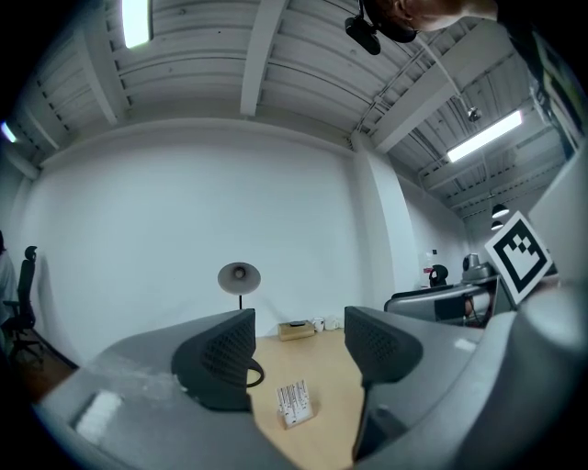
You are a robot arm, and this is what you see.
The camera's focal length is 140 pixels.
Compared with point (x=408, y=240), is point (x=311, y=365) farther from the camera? No.
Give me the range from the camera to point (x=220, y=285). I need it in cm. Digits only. 40.6
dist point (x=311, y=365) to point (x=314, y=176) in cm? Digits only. 138.8
